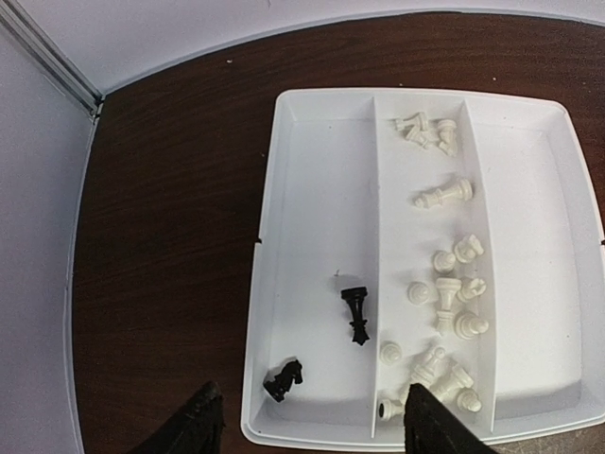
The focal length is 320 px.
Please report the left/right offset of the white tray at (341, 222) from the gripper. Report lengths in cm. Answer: For the white tray at (341, 222): 2 centimetres right.
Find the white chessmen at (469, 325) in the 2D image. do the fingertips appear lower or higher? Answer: In the 2D image, the fingertips appear lower than the white chessmen at (469, 325).
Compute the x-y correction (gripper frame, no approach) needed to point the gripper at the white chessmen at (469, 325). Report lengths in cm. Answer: Move the gripper 11 centimetres right and 5 centimetres down.
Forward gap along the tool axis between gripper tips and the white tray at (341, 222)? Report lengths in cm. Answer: Roughly 17 centimetres ahead of the tips.
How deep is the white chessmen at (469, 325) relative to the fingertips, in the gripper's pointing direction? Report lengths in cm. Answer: Roughly 10 centimetres ahead of the tips.
